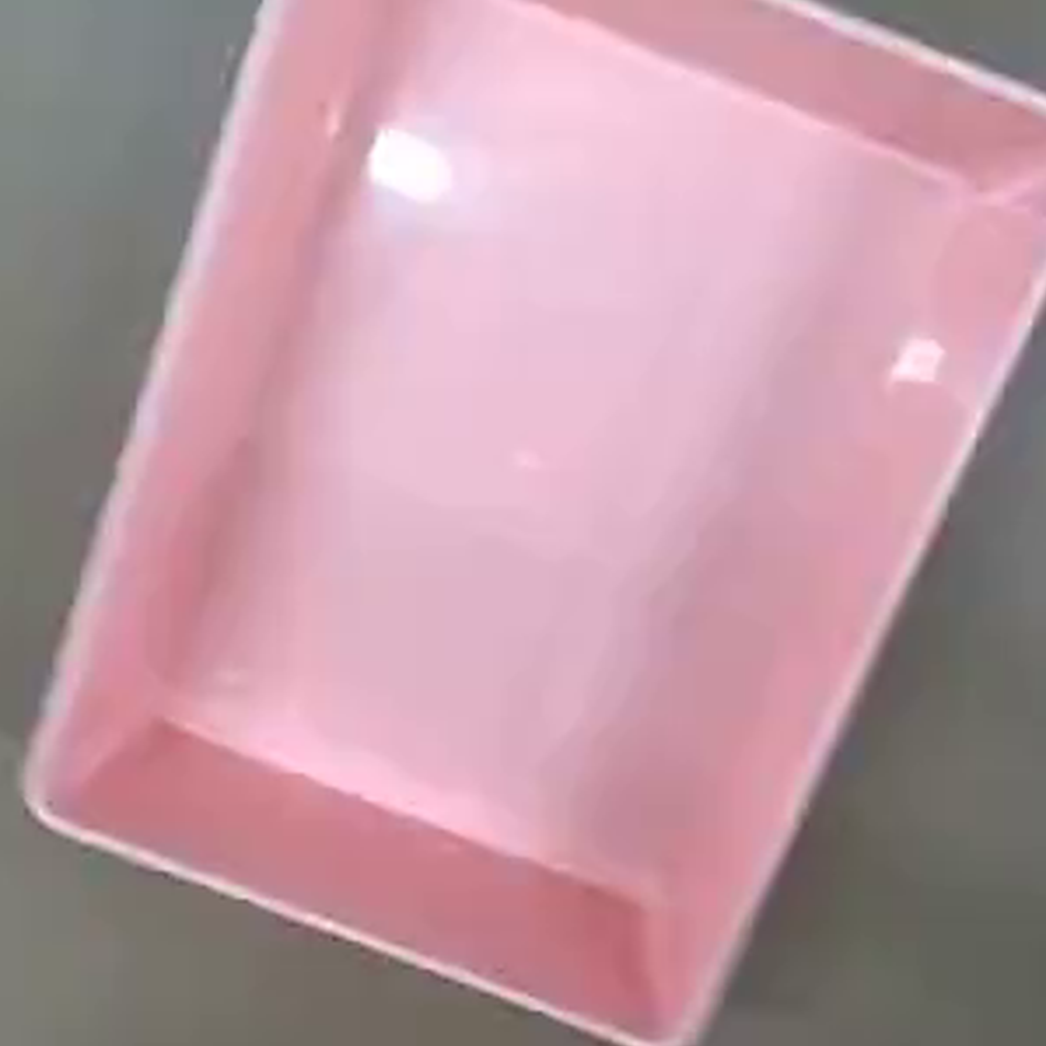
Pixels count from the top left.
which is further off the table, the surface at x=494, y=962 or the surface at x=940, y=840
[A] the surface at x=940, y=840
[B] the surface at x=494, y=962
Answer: B
